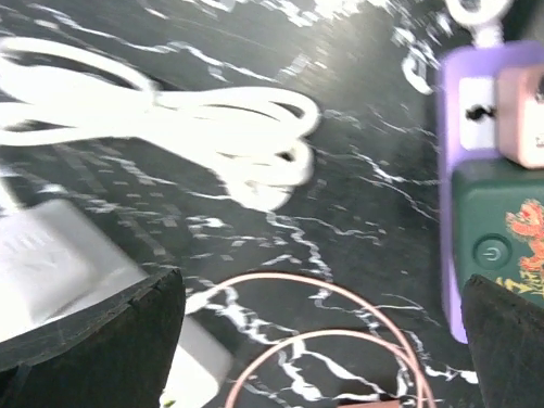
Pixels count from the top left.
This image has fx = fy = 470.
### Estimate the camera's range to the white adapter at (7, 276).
23.4cm.

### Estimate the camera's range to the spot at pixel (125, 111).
24.9cm.

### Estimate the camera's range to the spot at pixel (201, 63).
27.2cm.

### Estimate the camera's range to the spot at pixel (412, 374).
29.6cm.

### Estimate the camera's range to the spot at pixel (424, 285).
27.8cm.

